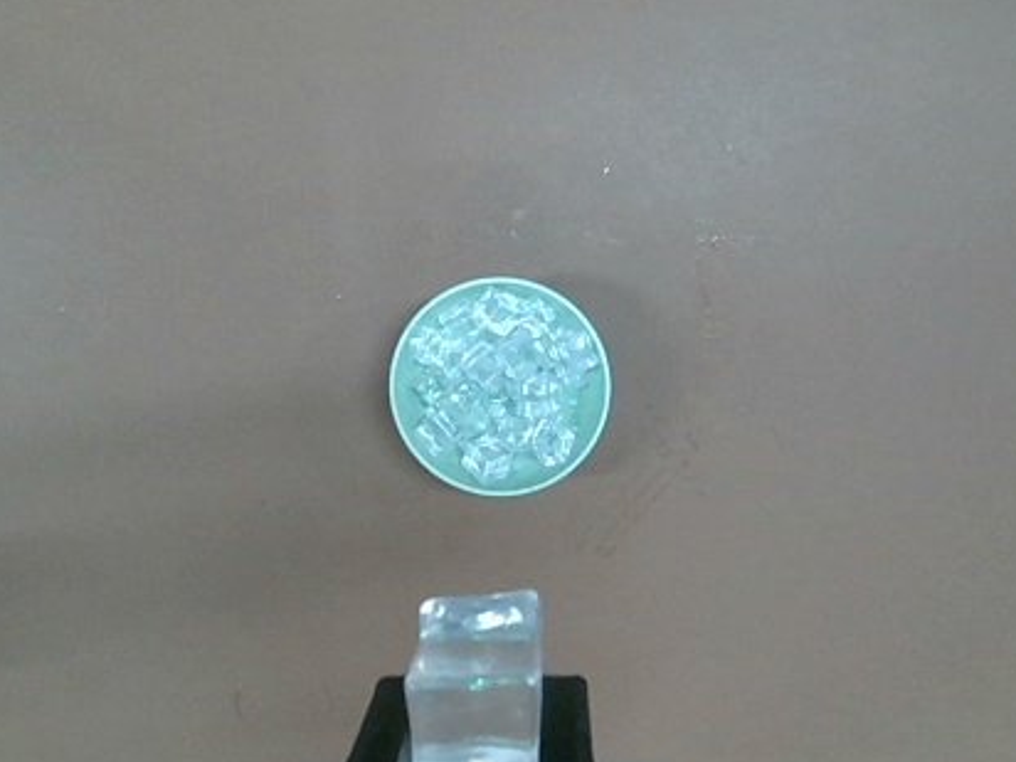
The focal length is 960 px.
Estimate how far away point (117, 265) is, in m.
0.622
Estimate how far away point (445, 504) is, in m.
0.643
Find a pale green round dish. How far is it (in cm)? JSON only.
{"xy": [528, 477], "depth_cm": 59.4}
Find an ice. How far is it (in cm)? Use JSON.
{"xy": [474, 679], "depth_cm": 14.7}
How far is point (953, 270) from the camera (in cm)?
61.7
